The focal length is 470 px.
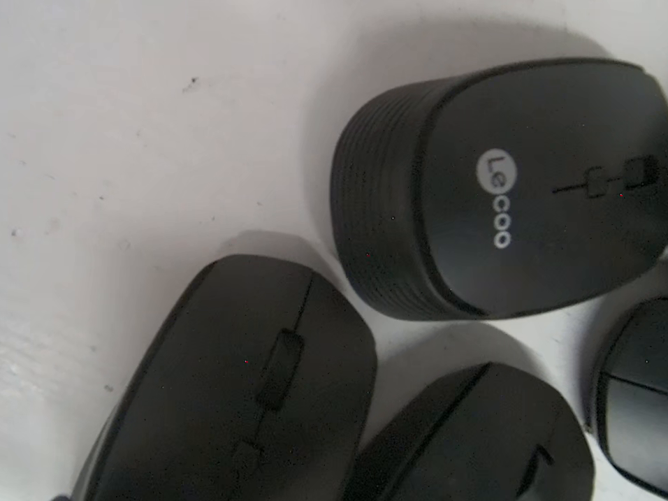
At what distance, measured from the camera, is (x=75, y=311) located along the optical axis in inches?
4.42

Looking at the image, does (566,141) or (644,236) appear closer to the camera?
(566,141)

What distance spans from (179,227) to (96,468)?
2.23 inches

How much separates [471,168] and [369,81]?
4.0 centimetres

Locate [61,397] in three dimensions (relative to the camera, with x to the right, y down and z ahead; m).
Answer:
(-0.072, 0.036, 0.113)

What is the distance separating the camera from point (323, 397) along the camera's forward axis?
11.2 cm

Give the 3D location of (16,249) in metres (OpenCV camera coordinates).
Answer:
(-0.080, 0.000, 0.107)

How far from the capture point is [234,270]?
0.110 meters

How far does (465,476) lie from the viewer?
0.406ft

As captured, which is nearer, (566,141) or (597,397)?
(566,141)

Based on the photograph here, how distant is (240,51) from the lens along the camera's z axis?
0.120 meters

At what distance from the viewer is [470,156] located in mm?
109

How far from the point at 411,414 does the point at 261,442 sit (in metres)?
0.046

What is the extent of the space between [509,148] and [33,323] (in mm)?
121

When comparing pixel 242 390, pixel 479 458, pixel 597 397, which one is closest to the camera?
pixel 242 390

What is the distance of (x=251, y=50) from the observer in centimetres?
12.1

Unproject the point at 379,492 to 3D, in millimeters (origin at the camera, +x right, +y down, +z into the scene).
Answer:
(10, 55, 117)

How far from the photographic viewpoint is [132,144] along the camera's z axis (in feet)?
0.373

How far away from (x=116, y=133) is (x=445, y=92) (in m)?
0.079

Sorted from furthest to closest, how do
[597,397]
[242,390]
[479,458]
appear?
[597,397], [479,458], [242,390]

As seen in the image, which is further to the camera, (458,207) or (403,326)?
(403,326)

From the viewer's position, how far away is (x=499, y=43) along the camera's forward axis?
14.2cm

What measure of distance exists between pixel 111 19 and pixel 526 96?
0.328 ft
